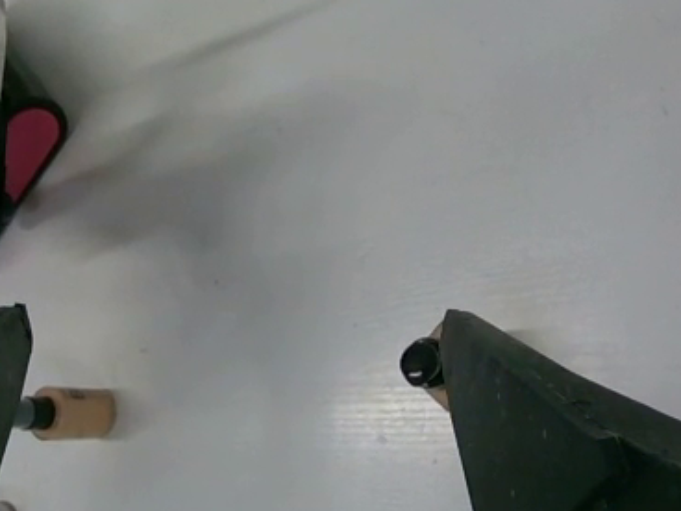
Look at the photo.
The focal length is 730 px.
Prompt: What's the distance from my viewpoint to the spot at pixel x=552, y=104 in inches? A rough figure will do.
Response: 16 inches

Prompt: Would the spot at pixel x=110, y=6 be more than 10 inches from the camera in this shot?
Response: yes

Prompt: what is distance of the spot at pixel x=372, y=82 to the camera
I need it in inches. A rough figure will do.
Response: 18 inches

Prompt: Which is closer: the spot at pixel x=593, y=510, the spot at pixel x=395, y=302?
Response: the spot at pixel x=593, y=510

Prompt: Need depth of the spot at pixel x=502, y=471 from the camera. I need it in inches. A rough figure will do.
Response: 5 inches

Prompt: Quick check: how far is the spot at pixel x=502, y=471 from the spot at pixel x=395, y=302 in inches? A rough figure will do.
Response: 12 inches

